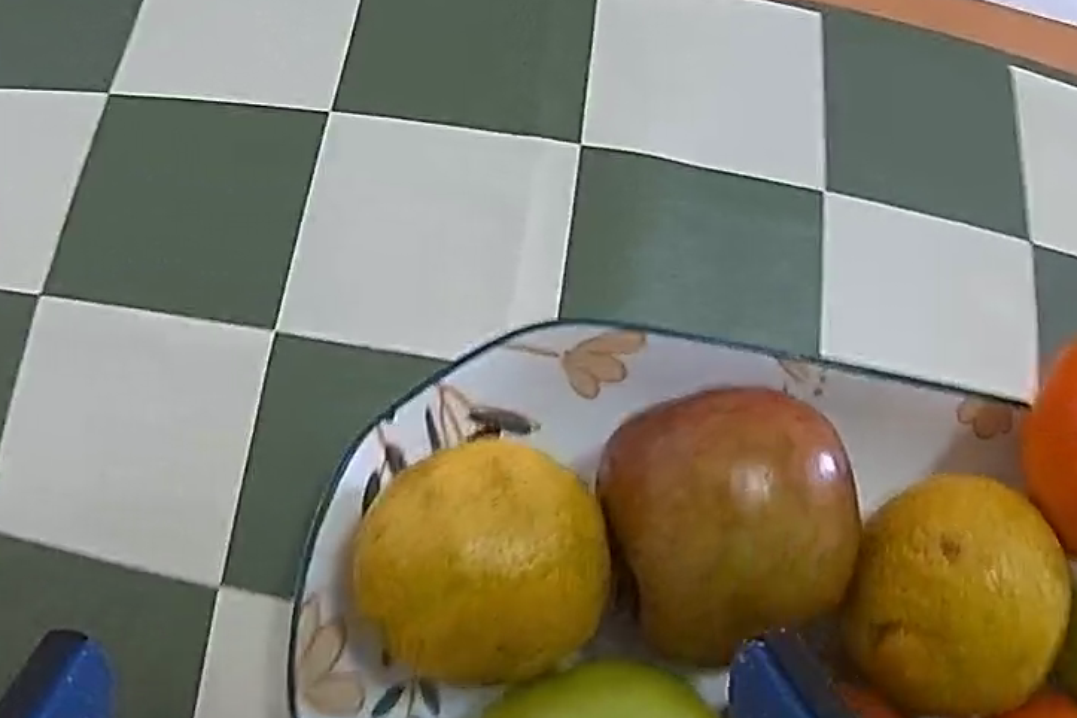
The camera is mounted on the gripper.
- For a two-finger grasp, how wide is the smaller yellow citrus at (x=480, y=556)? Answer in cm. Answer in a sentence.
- The true width of the smaller yellow citrus at (x=480, y=556) is 5.5 cm.
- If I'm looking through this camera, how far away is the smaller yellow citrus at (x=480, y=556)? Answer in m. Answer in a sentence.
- The distance between the lens and the smaller yellow citrus at (x=480, y=556) is 0.185 m.
